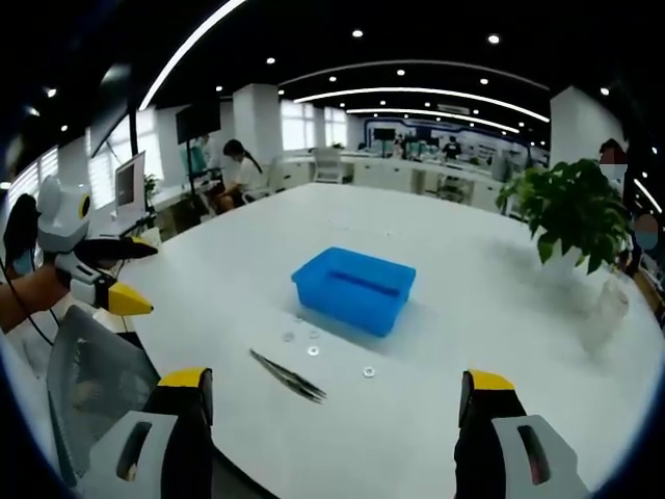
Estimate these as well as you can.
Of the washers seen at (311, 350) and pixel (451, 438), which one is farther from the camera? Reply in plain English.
The washers seen at (311, 350) is the more distant one.
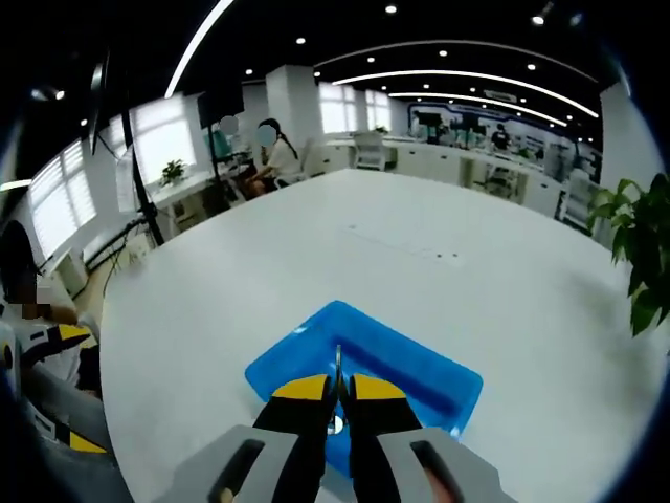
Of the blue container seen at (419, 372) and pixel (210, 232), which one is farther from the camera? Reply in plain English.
Pixel (210, 232) is the more distant one.
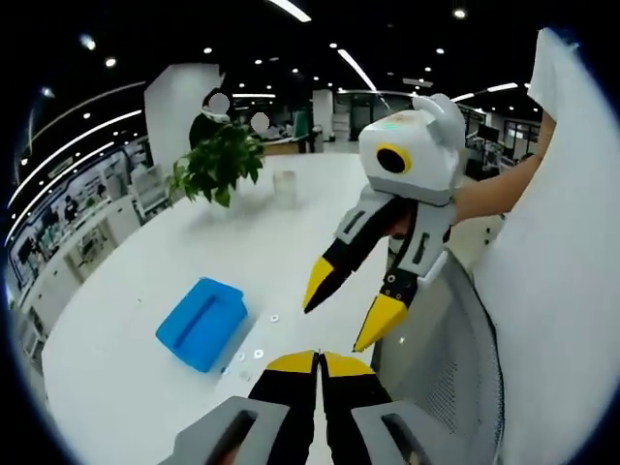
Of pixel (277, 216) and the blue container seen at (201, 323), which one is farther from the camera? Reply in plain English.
Pixel (277, 216) is the more distant one.
